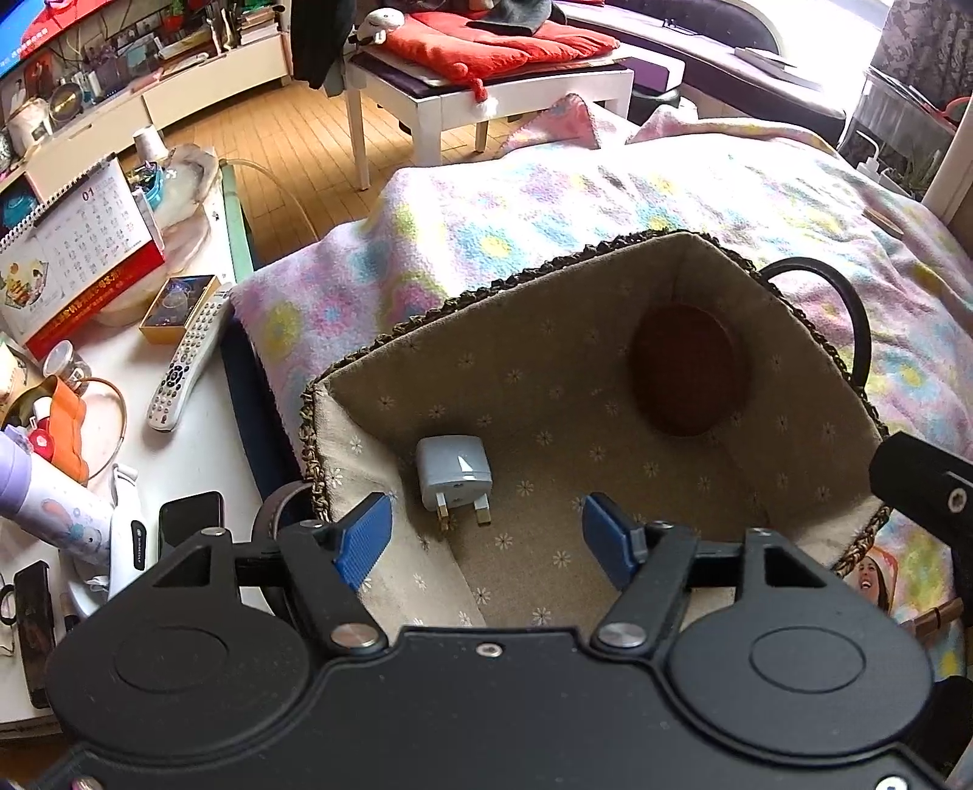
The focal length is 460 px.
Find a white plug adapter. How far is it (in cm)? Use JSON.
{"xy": [452, 473], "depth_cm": 22.6}
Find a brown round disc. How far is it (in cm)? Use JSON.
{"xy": [686, 371], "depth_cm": 23.4}
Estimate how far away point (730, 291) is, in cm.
21.4
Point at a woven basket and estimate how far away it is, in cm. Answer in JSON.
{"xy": [487, 364], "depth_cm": 23.2}
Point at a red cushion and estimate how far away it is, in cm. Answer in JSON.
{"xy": [487, 42], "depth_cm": 58.2}
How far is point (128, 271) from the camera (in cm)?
43.7
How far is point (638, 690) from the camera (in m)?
0.049
